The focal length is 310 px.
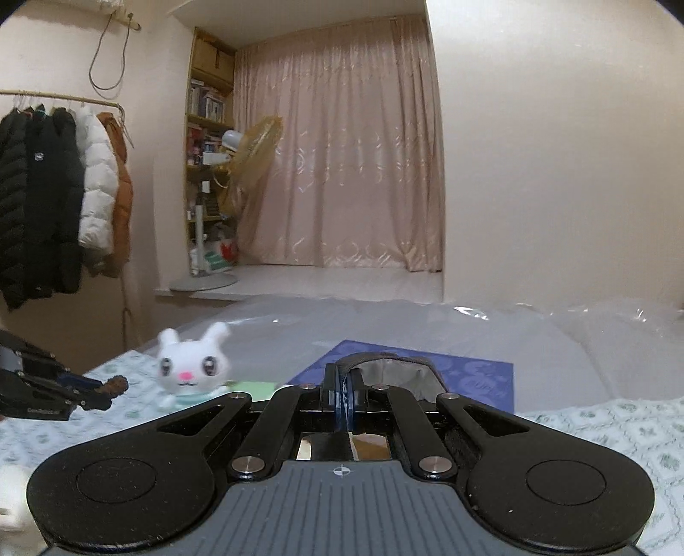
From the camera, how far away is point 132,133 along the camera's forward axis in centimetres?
124.2

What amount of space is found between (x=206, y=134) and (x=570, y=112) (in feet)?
6.997

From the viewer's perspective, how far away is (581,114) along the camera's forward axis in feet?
2.664

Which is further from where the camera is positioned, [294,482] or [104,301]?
[104,301]

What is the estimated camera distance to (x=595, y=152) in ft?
2.733

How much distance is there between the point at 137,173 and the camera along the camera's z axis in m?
1.327

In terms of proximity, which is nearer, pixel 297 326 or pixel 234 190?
pixel 297 326

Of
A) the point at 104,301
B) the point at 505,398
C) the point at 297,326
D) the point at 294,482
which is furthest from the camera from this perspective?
the point at 104,301

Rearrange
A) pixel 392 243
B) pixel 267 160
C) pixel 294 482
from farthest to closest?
pixel 392 243, pixel 267 160, pixel 294 482

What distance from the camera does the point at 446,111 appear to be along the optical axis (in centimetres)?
98.8

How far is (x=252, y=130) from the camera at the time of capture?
149.8 cm

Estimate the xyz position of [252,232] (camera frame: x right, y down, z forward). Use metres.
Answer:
(-0.611, -0.439, 2.135)

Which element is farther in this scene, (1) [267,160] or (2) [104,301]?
(1) [267,160]

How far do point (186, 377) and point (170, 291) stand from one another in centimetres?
130.6

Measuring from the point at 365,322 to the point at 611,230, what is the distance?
3.362 feet

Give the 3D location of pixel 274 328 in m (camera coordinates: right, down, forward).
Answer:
(-0.189, 0.094, 0.903)

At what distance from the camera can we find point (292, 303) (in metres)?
1.162

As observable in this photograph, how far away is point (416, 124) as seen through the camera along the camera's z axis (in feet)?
5.385

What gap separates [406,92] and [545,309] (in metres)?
1.469

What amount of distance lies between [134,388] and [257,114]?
202.9 centimetres

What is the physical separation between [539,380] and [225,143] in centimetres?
173.7

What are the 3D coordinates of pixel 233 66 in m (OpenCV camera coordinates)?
(-0.814, -1.737, 1.879)

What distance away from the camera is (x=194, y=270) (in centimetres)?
181.4
